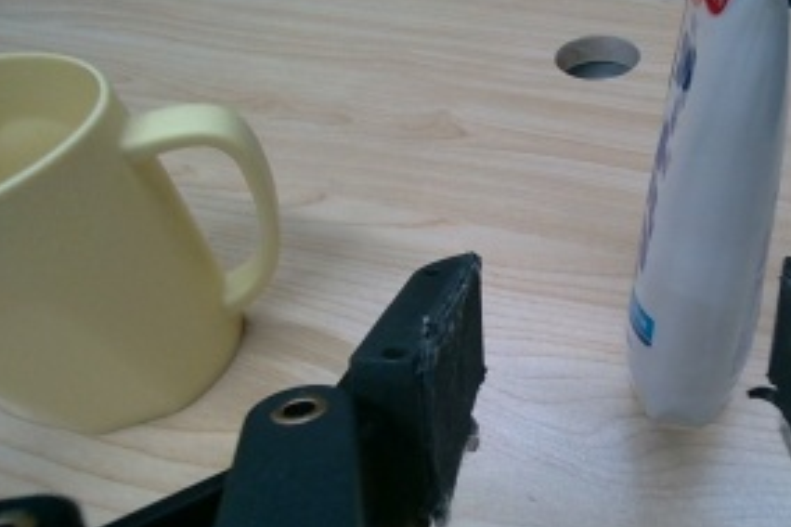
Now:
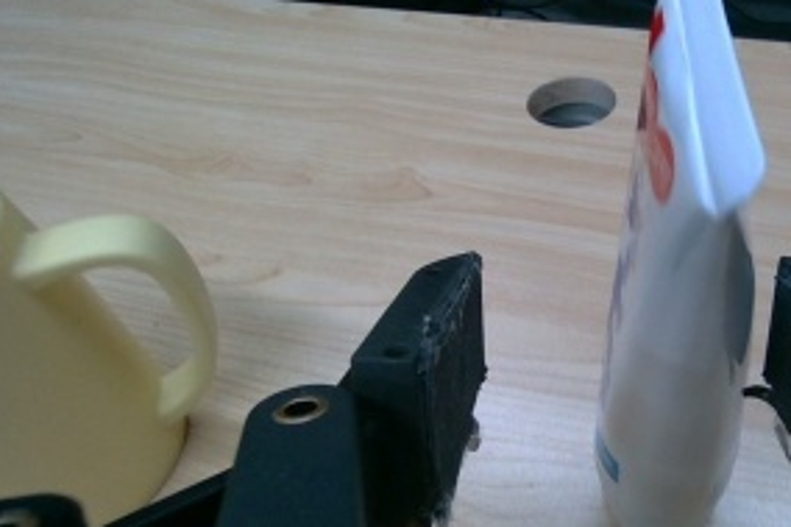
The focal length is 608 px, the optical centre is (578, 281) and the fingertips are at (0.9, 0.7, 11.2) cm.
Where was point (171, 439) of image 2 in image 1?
[232, 330]
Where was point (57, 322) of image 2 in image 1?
[146, 198]
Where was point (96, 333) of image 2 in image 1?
[176, 218]
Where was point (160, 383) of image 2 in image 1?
[225, 277]
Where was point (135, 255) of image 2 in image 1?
[219, 136]
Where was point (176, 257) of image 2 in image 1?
[254, 150]
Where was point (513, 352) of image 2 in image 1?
[546, 267]
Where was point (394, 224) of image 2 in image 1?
[431, 158]
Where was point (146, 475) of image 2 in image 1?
[210, 360]
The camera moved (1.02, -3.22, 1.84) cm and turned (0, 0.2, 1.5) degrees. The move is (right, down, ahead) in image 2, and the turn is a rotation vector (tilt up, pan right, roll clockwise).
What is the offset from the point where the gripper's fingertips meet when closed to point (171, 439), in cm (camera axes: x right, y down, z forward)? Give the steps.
Same point in image 1: (232, 330)
Lens distortion: small
Corrected for the turn = (232, 330) rotated by (0, -0.2, -1.5) degrees = (231, 339)
Disparity in y = 339 - 439 = -100 px
Pixels from centre = 339 - 281 = 58 px
Depth = (focal length × move down - pixels from centre × move ahead) / disparity = (608 × (-3.22) - 58 × 1.84) / (-100) = (-1957.76 - 106.72) / (-100) = -2064.48 / (-100) = 20.6 cm
Right of the camera = (x - centre x) × depth / focal length = (171 - 578) × 20.6 / 608 = -13.8 cm
Down from the camera = (y - centre y) × depth / focal length = (439 - 281) × 20.6 / 608 = 5.4 cm
Offset = (right, down, depth) - fingertips = (-13.8, 5.4, 20.6) - (0.9, 0.7, 11.2) = (-14.7, 4.7, 9.4) cm
Between the fingers? no
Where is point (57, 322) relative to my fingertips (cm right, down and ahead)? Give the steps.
Same point in image 1: (146, 198)
Lens distortion: small
Corrected for the turn = (146, 198) rotated by (0, -0.2, -1.5) degrees = (141, 209)
Disparity in y = 209 - 322 = -113 px
Pixels from centre = 209 - 281 = -72 px
Depth = (focal length × move down - pixels from centre × move ahead) / disparity = (608 × (-3.22) - (-72) × 1.84) / (-113) = (-1957.76 - (-132.48)) / (-113) = -1825.28 / (-113) = 16.2 cm
Right of the camera ≈ -14.1 cm
Down from the camera ≈ 1.1 cm
Offset = (right, down, depth) - fingertips = (-14.1, 1.1, 16.2) - (0.9, 0.7, 11.2) = (-15.0, 0.4, 5.0) cm
Between the fingers? no
